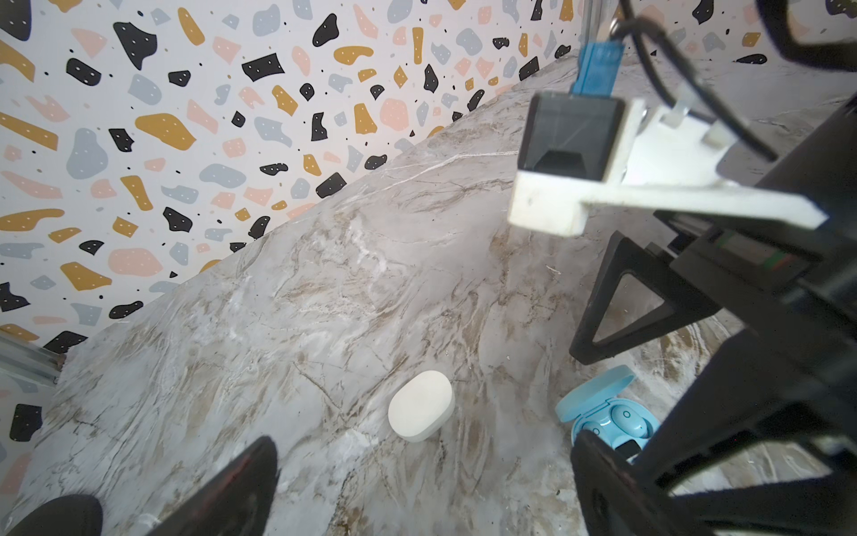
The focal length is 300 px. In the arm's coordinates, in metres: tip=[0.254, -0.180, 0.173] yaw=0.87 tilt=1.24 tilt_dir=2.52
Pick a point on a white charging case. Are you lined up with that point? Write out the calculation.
White charging case: at (424, 400)
Going straight down, the gripper lands at: (481, 520)
Gap right in the image ≈ -0.034 m
Gap up in the image ≈ 0.073 m
Image right, in the arm's axes = (cos(yaw), sin(yaw)) = (cos(0.87), sin(0.87)) = (0.645, 0.764)
Image up, in the arm's axes = (-sin(yaw), cos(yaw)) = (-0.764, 0.645)
Move = gap right · image right + gap up · image up = -0.034 · (0.645, 0.764) + 0.073 · (-0.764, 0.645) = (-0.078, 0.021) m
New position = tip + move = (0.254, -0.180) + (-0.078, 0.021) = (0.176, -0.159) m
Length of the move = √((-0.078)² + 0.021²) = 0.081 m
Lined up (within 0.02 m)? 0.081 ≥ 0.02, so no
